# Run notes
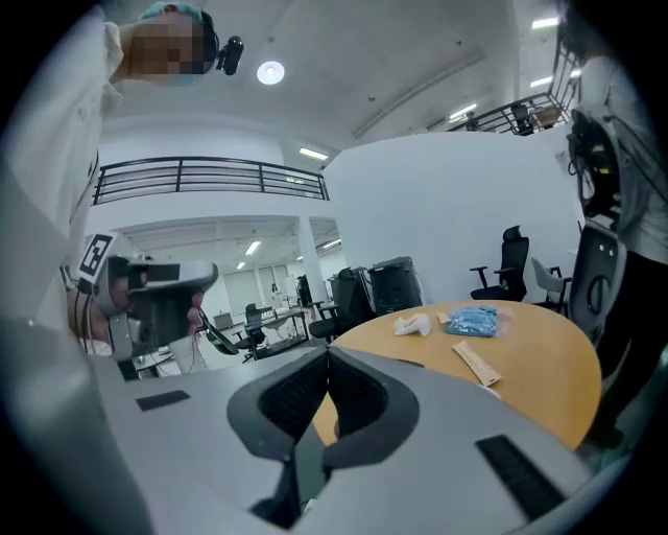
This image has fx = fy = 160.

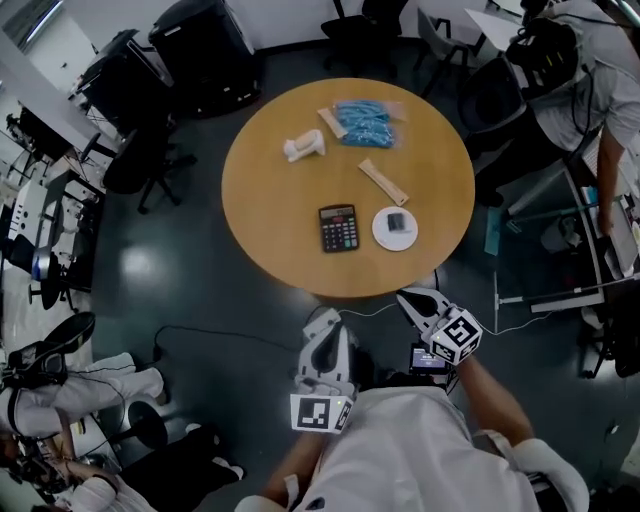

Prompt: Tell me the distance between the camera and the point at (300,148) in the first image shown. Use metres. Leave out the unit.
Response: 4.11

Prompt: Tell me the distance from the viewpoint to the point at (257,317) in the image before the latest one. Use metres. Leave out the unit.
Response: 2.86

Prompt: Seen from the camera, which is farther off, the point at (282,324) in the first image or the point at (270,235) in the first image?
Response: point at (270,235) in the first image

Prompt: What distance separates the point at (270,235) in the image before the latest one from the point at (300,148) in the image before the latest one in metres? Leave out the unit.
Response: 2.94

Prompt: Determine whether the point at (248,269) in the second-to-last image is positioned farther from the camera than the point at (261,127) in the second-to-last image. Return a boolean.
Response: true

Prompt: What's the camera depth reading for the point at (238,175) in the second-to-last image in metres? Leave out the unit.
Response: 2.29

